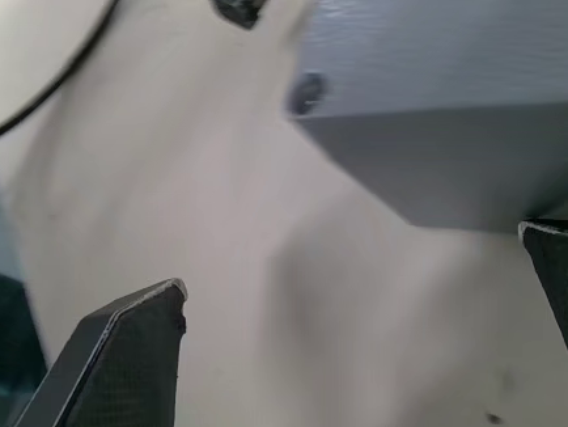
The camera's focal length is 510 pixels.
[INFO] camera-to-surface at (115, 105) distance: 0.19 metres
[INFO] estimated depth of the lid @ (521, 13): 0.06 metres
[INFO] camera-to-surface at (410, 100) distance: 0.07 metres
